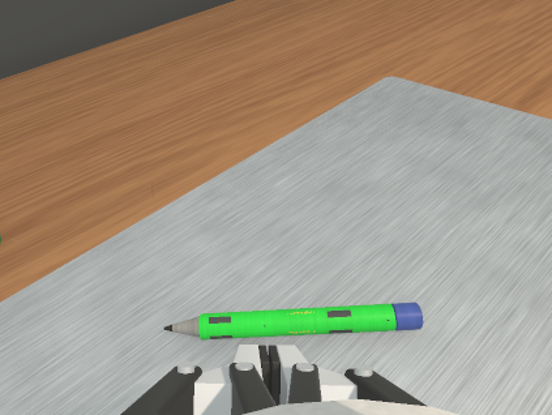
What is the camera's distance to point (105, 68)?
0.602 m

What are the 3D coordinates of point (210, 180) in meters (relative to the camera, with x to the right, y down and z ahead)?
(-0.060, -0.024, 0.369)

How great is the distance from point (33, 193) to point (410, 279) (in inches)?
13.25

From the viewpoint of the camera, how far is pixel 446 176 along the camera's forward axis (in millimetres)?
351

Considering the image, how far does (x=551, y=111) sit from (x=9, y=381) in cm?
49.2

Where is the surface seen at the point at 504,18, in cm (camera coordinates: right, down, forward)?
(31.8, -26.6, 60.4)

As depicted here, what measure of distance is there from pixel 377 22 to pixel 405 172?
38.2 cm

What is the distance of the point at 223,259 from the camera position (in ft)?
0.979

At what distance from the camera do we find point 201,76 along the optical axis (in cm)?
54.7

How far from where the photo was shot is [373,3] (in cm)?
71.4

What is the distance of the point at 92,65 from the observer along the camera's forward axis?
61.5 centimetres

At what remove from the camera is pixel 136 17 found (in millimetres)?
702

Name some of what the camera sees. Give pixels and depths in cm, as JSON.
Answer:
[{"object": "marker", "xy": [303, 321], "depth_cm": 24.1}]

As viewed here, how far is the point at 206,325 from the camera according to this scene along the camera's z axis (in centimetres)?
24.2
